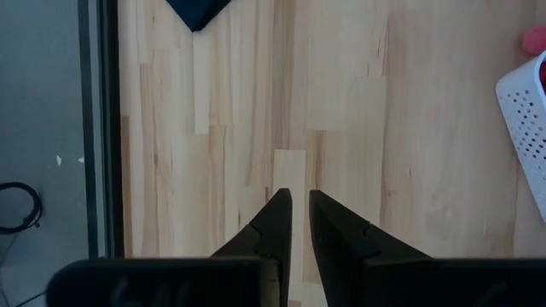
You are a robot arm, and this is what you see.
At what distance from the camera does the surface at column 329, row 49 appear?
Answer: Around 33.9 centimeters.
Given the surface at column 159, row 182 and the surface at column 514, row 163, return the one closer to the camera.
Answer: The surface at column 514, row 163.
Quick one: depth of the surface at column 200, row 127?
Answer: Around 39.3 centimeters.
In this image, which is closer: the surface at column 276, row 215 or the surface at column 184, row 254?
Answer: The surface at column 276, row 215.
